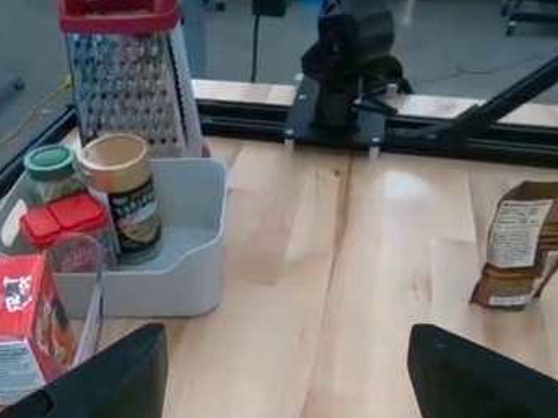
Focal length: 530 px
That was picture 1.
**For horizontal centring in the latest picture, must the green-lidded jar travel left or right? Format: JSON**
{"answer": "right"}

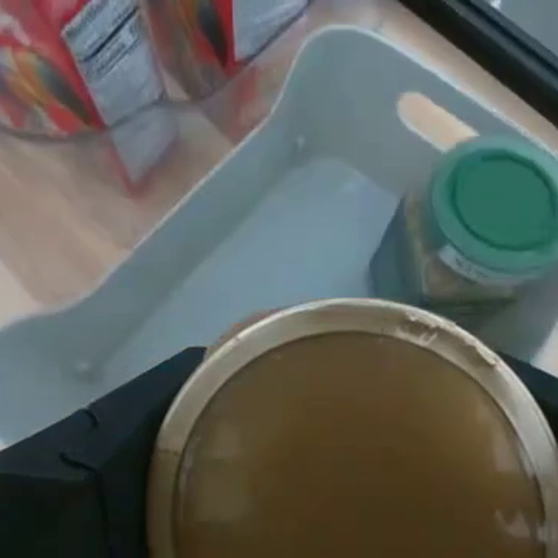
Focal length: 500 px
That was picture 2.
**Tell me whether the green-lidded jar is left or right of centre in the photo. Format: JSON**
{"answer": "right"}

